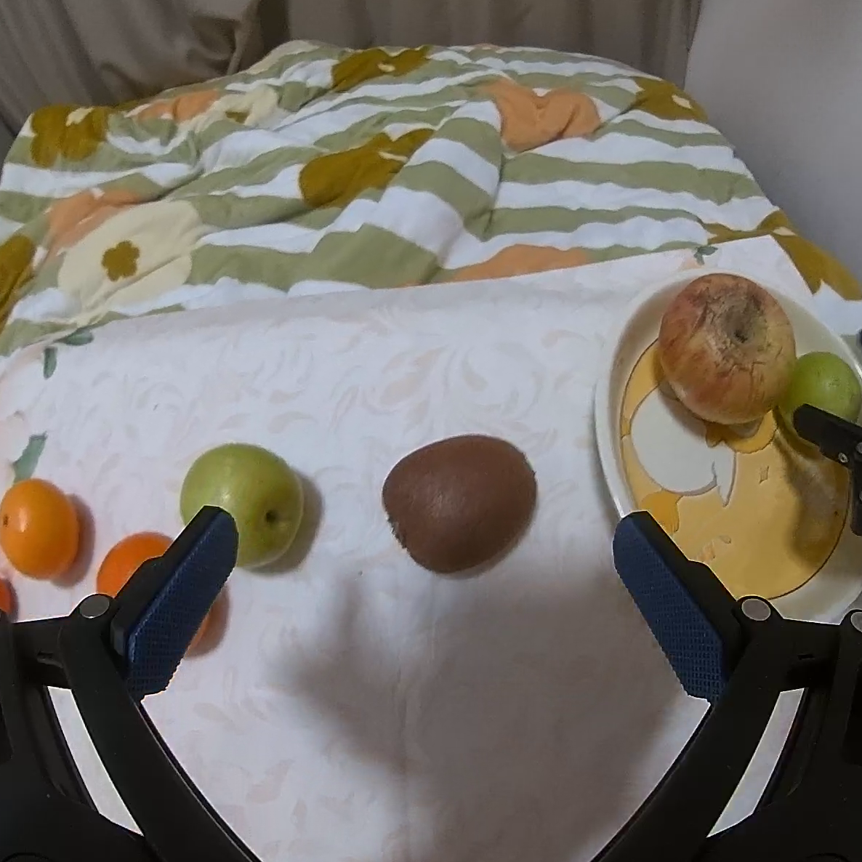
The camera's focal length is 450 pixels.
A vertical line starts at the photo's centre and slides sideways. To reach a side edge without ever crossing the green apple, which way should it slide, left or right?

Right.

To keep the green apple in view, which half of the photo should you cover, the right or left?

Right.

